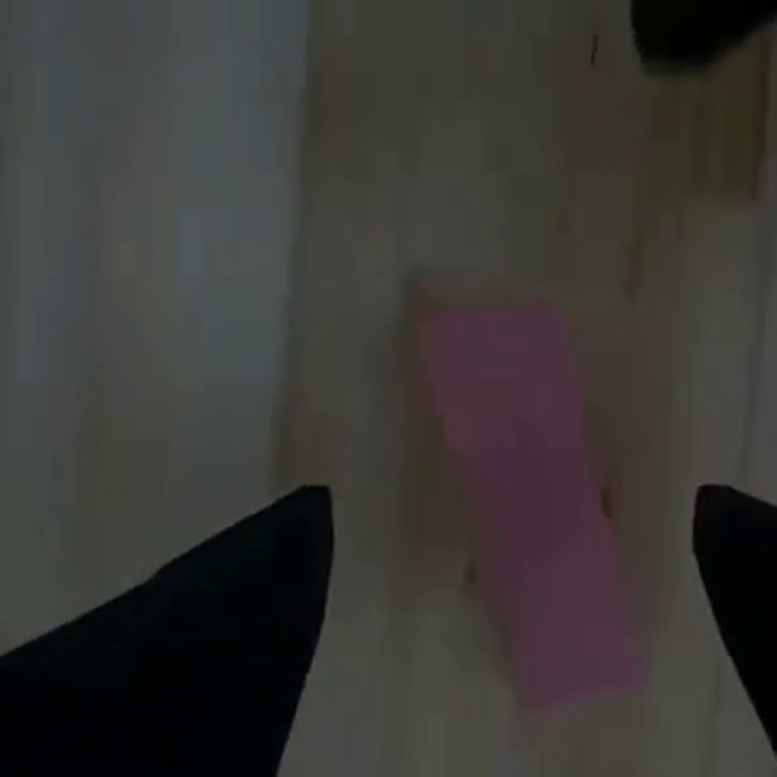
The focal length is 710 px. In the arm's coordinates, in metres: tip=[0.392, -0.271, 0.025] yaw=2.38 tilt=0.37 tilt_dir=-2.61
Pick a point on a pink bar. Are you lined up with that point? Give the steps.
Pink bar: pixel (525, 508)
Going straight down, the gripper lands at: (495, 491)
Error right in the picture ≈ 0.006 m
Error up in the picture ≈ -0.004 m
Picture right, in the arm's axes = (cos(yaw), sin(yaw)) = (cos(2.38), sin(2.38)) = (-0.724, 0.690)
Picture up, in the arm's axes = (-sin(yaw), cos(yaw)) = (-0.690, -0.724)
Move = error right × picture right + error up × picture up = 0.006 × (-0.724, 0.690) + (-0.004) × (-0.690, -0.724) = (-0.002, 0.007) m
Goal = tip + move = (0.392, -0.271) + (-0.002, 0.007) = (0.390, -0.264) m
Length of the move = √((-0.002)² + 0.007²) = 0.007 m
Lined up (within 0.02 m)? 0.007 < 0.02, so yes
